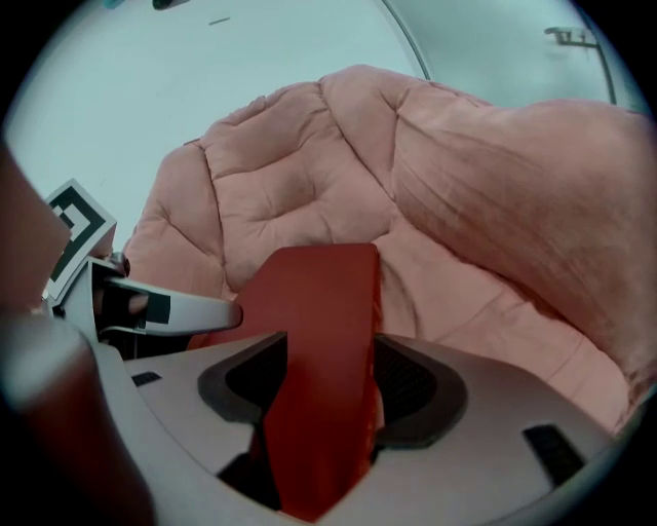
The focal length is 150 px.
Kindly provide the distance between the book at (318,307) and the spot at (245,219). (Unit: millimeters)
Approx. 266 mm.
Depth reading at the book at (318,307)? (Unit: millimeters)
Approx. 123 mm.
Let me know whether the spot at (463,290) is farther from the camera than 50 mm. Answer yes or no.
Yes.
680 mm — is the spot at (260,189) closer than that to the camera? Answer yes or no.
Yes.
Which is nearest the camera out of the spot at (425,205) and the spot at (279,264)?
The spot at (425,205).
distance from the spot at (425,205) to the spot at (463,290)? (Unit: millimeters)
Approx. 104 mm.
Report the depth value at the spot at (245,219). (Unit: millimeters)
Approx. 293 mm.
The spot at (436,288) and the spot at (326,125): which is further from the camera?
The spot at (326,125).
